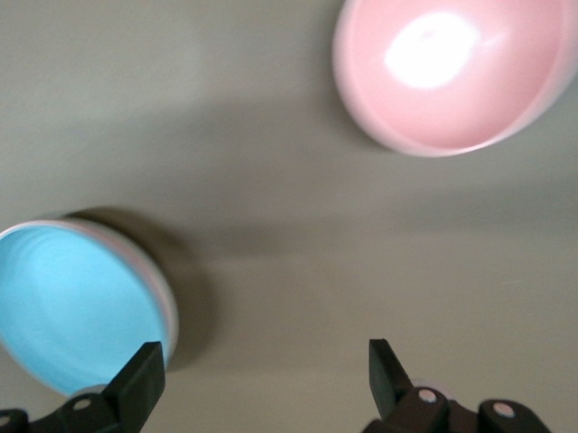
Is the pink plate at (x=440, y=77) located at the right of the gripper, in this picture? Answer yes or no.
Yes.
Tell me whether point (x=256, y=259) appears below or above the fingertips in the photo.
Above.
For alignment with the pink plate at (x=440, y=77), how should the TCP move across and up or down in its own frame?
12.5 centimetres right / 15.4 centimetres up.
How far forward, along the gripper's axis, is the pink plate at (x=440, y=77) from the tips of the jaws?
11.7 centimetres.
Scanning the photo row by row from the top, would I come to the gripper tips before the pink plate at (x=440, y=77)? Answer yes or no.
No.
